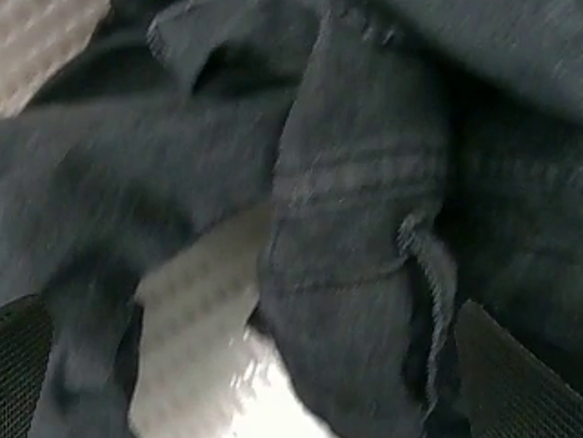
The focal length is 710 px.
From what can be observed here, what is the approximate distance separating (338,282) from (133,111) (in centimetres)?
8.2

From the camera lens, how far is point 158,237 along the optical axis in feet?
0.675

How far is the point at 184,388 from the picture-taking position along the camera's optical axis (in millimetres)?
333

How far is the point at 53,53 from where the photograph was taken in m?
0.288

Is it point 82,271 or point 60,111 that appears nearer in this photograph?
point 82,271

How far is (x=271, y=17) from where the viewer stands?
17.7cm

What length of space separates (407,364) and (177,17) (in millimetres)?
110

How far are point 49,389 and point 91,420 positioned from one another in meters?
0.017

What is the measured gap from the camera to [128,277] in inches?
7.95

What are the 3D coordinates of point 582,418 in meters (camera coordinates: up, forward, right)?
(-0.025, 0.088, 0.036)

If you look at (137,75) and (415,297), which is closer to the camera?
(415,297)

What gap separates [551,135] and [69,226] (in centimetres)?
12.9

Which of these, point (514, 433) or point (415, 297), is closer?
point (514, 433)

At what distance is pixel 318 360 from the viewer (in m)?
0.183

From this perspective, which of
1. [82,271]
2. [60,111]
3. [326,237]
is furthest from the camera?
[60,111]

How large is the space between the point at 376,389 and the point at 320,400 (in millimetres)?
17

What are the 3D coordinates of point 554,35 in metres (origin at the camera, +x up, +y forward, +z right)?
(0.037, 0.146, 0.054)

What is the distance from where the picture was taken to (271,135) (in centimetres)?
20.4

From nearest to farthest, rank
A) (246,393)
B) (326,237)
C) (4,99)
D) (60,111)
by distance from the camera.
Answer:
(326,237) < (60,111) < (4,99) < (246,393)

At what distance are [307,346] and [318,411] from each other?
0.023 metres

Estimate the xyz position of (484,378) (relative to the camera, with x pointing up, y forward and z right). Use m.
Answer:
(-0.029, 0.128, 0.035)

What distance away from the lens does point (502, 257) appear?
0.193 meters

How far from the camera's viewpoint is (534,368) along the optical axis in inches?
4.11
